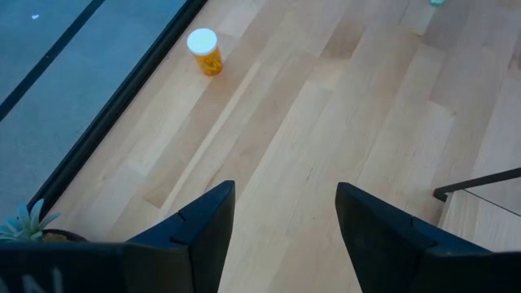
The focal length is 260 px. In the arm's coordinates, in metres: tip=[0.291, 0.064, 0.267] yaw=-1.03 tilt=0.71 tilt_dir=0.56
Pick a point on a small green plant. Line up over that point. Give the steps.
Small green plant: at (32, 224)
Where the gripper would land: (274, 231)
Error right in the picture: about -0.287 m
Error up in the picture: about 0.004 m
Picture right, in the arm's axes = (cos(yaw), sin(yaw)) = (cos(-1.03), sin(-1.03)) = (0.515, -0.857)
Picture up, in the arm's axes = (-sin(yaw), cos(yaw)) = (0.857, 0.515)
Move = error right * picture right + error up * picture up = -0.287 * (0.515, -0.857) + 0.004 * (0.857, 0.515) = (-0.144, 0.248) m
New position = tip + move = (0.291, 0.064) + (-0.144, 0.248) = (0.147, 0.312) m
Distance to move = sqrt((-0.144)^2 + 0.248^2) = 0.287 m
Lined up to begin with (within 0.02 m)? 0.287 >= 0.02, so no
